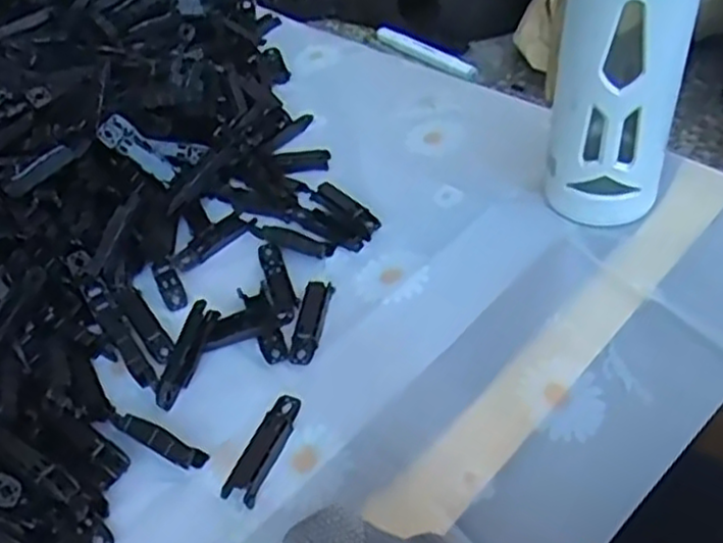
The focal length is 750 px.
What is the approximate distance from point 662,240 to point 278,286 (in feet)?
0.82

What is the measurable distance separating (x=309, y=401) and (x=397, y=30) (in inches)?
23.33

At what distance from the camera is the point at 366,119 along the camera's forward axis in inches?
24.05

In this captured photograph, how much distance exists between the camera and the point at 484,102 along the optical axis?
2.037 feet

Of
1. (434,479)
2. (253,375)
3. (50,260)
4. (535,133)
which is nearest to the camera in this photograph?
(434,479)

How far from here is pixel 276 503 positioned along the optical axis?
1.239 feet

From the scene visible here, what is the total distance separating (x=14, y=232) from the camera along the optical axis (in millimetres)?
495

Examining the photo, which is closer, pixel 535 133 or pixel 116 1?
pixel 535 133

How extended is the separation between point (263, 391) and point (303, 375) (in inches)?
0.96

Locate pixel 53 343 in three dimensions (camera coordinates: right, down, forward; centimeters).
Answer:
(-18.0, 4.2, 43.3)

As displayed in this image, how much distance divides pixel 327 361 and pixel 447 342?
0.227 feet

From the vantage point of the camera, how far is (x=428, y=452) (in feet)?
1.26

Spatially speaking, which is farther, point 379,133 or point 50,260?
point 379,133

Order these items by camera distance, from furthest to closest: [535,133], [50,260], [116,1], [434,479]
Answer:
[116,1] > [535,133] > [50,260] > [434,479]

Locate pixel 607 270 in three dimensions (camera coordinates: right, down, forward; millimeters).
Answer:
(149, 0, 465)

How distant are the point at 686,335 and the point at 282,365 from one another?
0.23 m

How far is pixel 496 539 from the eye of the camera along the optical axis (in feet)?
1.20

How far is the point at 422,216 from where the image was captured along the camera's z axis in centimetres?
51.2

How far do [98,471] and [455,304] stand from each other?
8.66 inches

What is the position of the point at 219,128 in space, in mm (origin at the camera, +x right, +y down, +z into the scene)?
(-108, -109, 569)

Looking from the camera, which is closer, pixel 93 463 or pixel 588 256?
pixel 93 463

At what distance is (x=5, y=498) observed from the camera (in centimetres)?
36.8

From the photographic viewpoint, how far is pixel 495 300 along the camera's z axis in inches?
17.57
